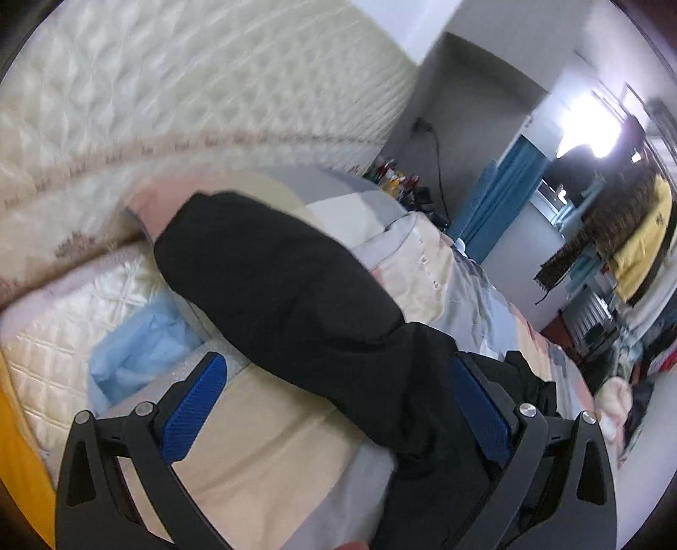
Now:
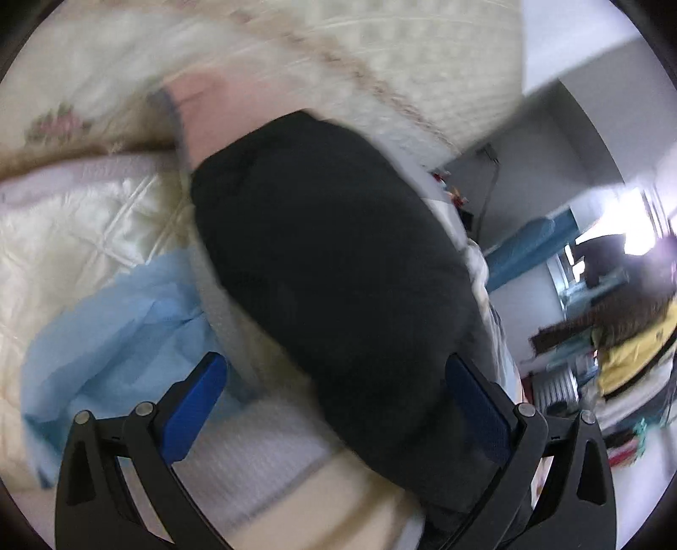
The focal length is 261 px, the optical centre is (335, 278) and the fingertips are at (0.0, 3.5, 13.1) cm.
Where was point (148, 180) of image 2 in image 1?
[138, 258]
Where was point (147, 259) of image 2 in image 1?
[149, 299]
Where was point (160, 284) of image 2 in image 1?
[156, 309]
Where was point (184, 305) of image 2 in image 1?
[171, 315]
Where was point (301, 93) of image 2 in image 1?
[211, 171]
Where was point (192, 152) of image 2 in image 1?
[151, 237]
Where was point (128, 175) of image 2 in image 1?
[126, 259]
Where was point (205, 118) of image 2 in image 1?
[152, 215]
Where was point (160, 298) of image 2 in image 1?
[157, 314]
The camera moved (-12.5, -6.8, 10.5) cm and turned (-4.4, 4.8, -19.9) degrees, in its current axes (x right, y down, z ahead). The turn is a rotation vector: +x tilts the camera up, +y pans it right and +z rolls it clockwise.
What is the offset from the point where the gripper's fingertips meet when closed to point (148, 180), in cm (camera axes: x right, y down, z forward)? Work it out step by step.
Same point in image 1: (138, 258)
Lens distortion: too large to triangulate
Depth by eye ≈ 17.5 cm
Right of the camera ≈ -16.6 cm
Down from the camera ≈ -8.7 cm
From the fingertips = (right, down, depth) - fingertips = (-16.6, -8.7, 17.5) - (0.0, 3.5, 13.1) = (-16.6, -12.2, 4.4) cm
Between the fingers? no
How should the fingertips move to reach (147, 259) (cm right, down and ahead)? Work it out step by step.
Same point in image 1: (149, 299)
Lens distortion: too large to triangulate
Depth by eye ≈ 14.8 cm
Right of the camera ≈ -13.2 cm
Down from the camera ≈ -1.4 cm
From the fingertips = (right, down, depth) - fingertips = (-13.2, -1.4, 14.8) - (0.0, 3.5, 13.1) = (-13.2, -4.9, 1.7) cm
Between the fingers? no
